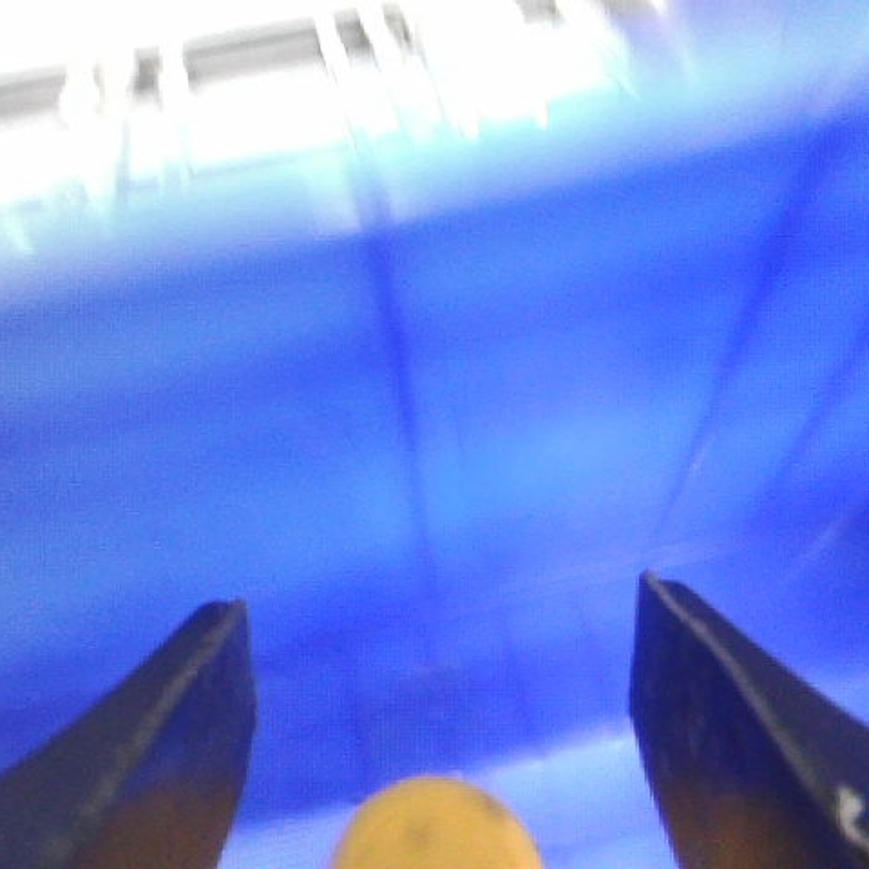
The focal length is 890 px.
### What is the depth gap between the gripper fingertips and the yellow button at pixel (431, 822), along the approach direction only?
3.9cm.

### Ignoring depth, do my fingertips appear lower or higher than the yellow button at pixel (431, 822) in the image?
Higher.

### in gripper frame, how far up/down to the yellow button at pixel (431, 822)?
6.6cm down.

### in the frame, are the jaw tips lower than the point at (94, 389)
Yes.

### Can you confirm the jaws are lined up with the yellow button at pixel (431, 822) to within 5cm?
No.

